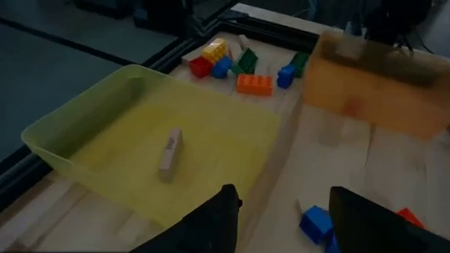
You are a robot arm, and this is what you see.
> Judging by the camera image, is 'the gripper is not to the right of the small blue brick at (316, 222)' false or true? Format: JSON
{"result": "true"}
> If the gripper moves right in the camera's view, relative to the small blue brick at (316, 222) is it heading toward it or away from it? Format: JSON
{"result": "toward it"}
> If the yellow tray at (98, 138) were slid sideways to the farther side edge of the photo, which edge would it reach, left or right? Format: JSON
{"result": "right"}
